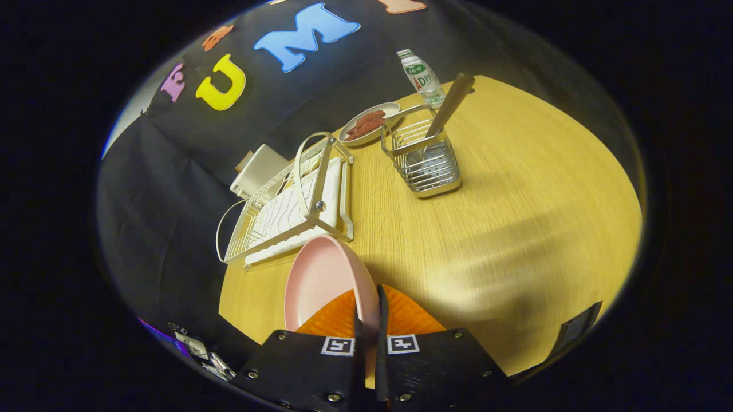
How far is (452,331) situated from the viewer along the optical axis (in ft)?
0.214

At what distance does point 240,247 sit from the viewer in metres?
0.482

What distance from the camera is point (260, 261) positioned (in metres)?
0.413

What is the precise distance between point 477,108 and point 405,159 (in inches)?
10.80

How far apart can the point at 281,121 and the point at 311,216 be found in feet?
2.201

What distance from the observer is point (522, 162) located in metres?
0.181

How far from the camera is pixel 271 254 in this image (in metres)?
0.370

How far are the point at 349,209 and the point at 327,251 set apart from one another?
0.395 feet

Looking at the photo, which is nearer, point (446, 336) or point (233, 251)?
point (446, 336)

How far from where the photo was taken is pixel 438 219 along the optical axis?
215 millimetres

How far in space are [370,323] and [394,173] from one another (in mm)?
274

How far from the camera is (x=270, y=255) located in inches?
14.58

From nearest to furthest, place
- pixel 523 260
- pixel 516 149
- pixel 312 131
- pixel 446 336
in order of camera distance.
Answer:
pixel 446 336, pixel 523 260, pixel 516 149, pixel 312 131

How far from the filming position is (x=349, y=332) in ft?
0.256

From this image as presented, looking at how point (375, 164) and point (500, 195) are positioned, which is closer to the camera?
point (500, 195)

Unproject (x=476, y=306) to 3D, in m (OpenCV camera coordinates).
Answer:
(0.098, 0.100, 0.134)

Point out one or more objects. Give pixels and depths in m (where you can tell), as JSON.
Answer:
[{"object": "spoon", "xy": [452, 103], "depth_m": 0.121}, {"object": "white wire dish rack", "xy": [292, 200]}, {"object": "wooden table", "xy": [515, 229], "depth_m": 0.152}, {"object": "metal wire basket", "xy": [426, 163]}, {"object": "green-labelled plastic bottle", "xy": [421, 77], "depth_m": 0.295}, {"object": "white box", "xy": [257, 169], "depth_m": 0.535}]

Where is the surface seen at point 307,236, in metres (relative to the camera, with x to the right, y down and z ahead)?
(-0.116, 0.046, 0.321)
